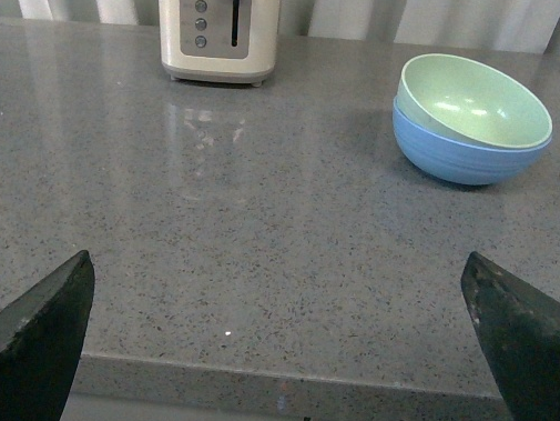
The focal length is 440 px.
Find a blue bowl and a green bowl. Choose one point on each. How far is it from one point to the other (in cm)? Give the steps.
Blue bowl: pixel (448, 159), depth ≈ 37.0 cm
Green bowl: pixel (462, 100), depth ≈ 45.0 cm
Difference in the image plane ≈ 8.3 cm
Depth difference = 45.0 − 37.0 = 8.0 cm
Total distance = √(difference in the image plane² + depth difference²) = √(8.3² + 8.0²) = 11.5 cm
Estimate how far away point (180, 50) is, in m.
0.541
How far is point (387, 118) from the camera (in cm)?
51.5
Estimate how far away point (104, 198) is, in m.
0.365
